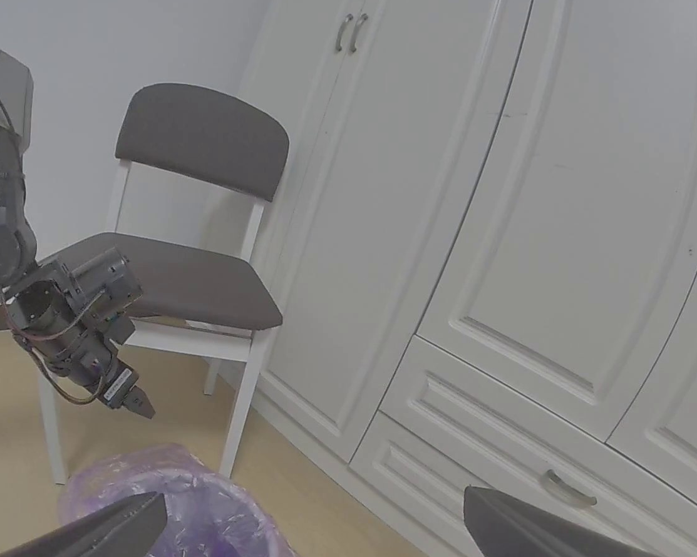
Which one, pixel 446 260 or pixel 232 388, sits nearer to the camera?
pixel 446 260

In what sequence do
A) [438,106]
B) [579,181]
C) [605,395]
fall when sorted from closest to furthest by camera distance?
[605,395] → [579,181] → [438,106]

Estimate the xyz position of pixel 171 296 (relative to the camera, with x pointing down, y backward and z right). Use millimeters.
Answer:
(20, -408, -243)

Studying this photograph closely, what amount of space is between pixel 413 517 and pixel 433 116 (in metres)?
0.846

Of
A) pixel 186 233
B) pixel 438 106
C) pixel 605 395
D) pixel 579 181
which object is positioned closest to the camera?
pixel 605 395

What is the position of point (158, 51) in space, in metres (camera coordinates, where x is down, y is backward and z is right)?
(-0.782, -0.867, -0.590)

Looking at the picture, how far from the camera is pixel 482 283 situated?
1.866 ft

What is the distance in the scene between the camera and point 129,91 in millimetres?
848

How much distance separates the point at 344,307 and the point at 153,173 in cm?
86.4

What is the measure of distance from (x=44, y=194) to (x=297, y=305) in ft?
2.844

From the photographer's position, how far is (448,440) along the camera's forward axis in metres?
0.574

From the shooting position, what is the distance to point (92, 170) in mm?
844

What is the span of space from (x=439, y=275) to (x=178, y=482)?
0.555 meters

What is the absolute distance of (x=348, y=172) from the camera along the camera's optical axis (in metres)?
0.729

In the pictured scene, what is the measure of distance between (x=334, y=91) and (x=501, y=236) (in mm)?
515

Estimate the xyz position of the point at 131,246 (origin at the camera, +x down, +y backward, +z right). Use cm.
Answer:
(-7.7, -56.6, -42.7)

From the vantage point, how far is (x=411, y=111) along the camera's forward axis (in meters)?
0.648

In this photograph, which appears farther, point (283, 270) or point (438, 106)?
point (283, 270)

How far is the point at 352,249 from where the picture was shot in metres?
0.717

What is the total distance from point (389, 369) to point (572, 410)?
1.160ft

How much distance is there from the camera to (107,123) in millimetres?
832

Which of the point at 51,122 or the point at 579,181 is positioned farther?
the point at 51,122

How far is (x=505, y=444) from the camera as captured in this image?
0.513 metres
